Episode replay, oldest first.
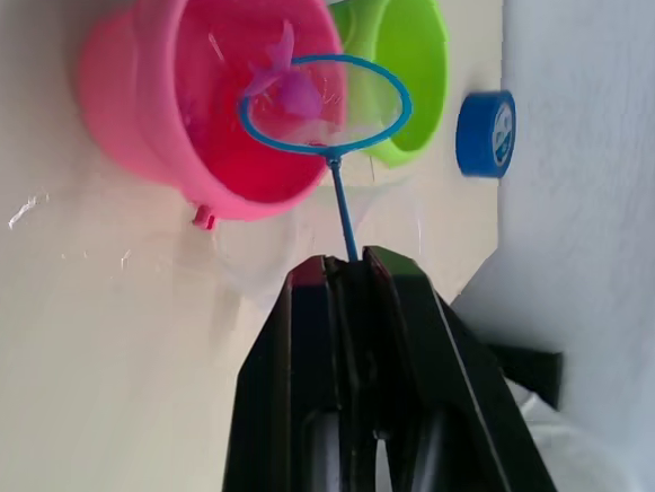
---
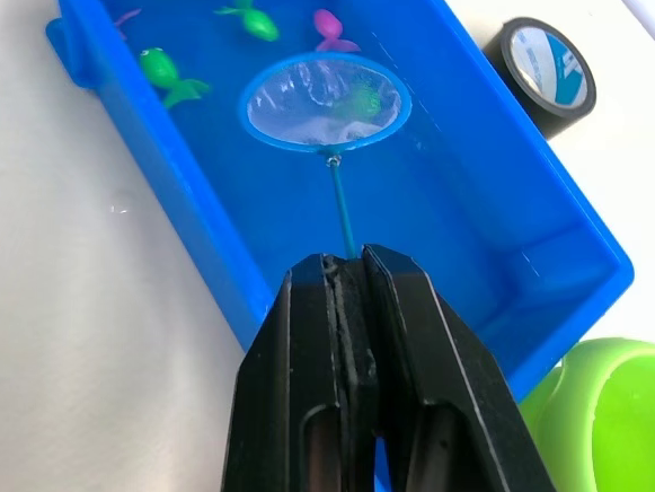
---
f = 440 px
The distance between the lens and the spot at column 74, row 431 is 19.9 cm.
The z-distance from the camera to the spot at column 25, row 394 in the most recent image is 19.7 cm.
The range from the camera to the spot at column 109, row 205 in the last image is 23.6 cm.
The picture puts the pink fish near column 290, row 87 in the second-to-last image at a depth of 19.9 cm.
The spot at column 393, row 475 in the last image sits 6.6 cm from the camera.
